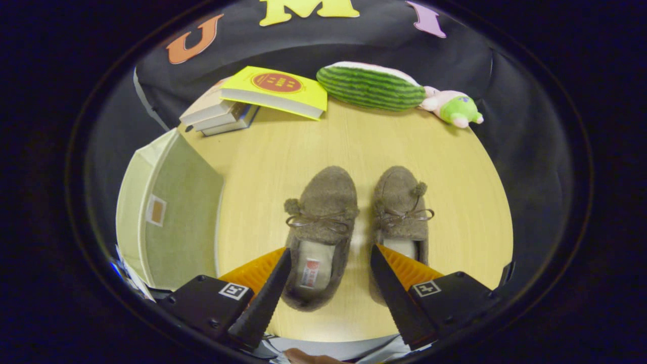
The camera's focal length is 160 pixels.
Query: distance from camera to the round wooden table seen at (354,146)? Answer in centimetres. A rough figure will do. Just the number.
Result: 33
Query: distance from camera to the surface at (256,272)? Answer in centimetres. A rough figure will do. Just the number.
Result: 9
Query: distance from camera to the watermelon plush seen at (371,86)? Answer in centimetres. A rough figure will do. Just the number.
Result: 30
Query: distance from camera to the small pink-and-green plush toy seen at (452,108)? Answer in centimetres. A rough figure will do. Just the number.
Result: 28
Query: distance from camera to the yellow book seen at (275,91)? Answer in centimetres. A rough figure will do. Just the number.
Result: 30
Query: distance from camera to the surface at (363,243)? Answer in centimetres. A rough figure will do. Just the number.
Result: 23
